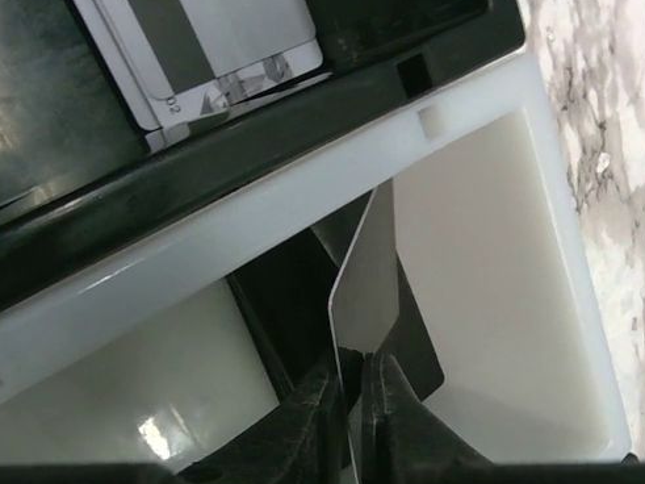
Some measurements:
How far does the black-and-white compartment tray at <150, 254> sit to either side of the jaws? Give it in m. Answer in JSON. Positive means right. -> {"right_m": -0.029}
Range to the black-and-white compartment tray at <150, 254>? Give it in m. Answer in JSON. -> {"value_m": 0.086}
